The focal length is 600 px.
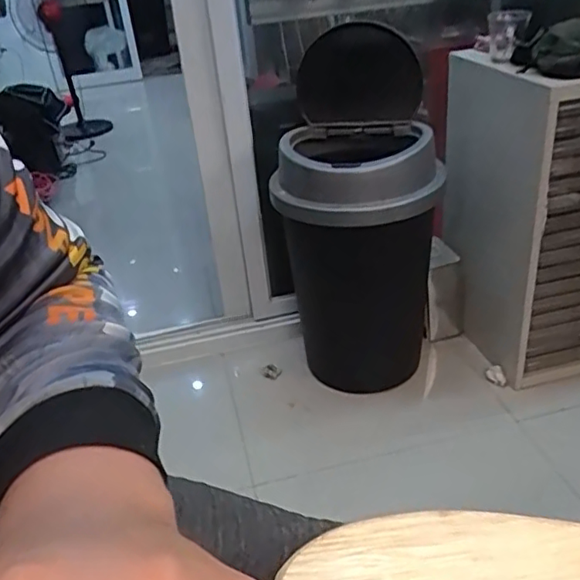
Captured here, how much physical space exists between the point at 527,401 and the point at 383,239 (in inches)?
22.50

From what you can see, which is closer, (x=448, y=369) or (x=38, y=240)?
(x=38, y=240)

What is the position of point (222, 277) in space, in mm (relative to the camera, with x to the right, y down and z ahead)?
(-182, -33, 1621)

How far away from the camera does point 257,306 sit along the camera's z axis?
1655mm

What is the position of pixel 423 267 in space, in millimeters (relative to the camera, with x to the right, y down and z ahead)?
(283, -47, 1275)

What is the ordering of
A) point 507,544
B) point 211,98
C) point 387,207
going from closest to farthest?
point 507,544, point 387,207, point 211,98

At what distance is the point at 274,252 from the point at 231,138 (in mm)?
294

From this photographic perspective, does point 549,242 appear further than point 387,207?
Yes

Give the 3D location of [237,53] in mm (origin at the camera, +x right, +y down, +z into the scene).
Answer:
(-109, -489, 1251)

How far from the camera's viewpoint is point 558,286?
55.32 inches

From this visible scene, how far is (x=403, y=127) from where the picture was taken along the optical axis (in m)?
1.310

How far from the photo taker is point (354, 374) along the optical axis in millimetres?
1429

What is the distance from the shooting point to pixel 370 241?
1242 mm

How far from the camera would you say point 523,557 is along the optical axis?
19.4cm

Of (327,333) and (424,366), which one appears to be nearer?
(327,333)

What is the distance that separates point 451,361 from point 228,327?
62.9cm

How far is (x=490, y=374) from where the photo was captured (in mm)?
1538

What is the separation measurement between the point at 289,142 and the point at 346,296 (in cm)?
34.3

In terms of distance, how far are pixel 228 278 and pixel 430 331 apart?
1.950 feet

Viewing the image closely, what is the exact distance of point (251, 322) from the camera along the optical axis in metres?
1.690

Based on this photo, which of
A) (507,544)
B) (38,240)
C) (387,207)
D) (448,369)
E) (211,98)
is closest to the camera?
(507,544)

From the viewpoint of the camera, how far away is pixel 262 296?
5.333 feet

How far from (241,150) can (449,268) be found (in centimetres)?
60.2
